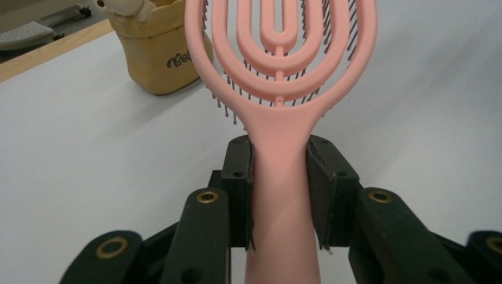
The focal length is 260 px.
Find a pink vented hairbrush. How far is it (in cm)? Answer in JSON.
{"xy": [280, 69], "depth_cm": 8.2}
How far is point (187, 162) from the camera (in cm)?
19.8
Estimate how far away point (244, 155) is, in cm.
8.1
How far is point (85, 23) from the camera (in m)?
1.661
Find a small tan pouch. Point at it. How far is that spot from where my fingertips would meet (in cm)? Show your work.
Where the fingertips would meet: at (274, 156), depth ≈ 11.2 cm
Small tan pouch: at (161, 69), depth ≈ 22.4 cm
Ahead = object depth − fingertip depth = 22.4 − 11.2 = 11.2 cm
Right of the fingertips ≈ -8.8 cm
Down from the fingertips ≈ -7.0 cm
Distance = √(ahead² + right² + down²) = √(11.2² + (-8.8)² + (-7.0)²) = 15.9 cm
